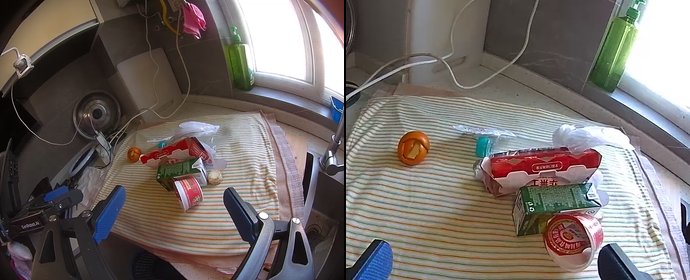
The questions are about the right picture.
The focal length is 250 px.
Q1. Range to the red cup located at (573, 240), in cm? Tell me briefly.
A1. Looks like 29.1 centimeters.

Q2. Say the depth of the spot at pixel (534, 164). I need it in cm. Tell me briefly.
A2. Looks like 29.4 centimeters.

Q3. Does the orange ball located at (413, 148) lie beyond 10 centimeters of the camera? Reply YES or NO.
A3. YES

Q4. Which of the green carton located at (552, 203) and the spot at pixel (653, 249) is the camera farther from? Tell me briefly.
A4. The farther one is the spot at pixel (653, 249).

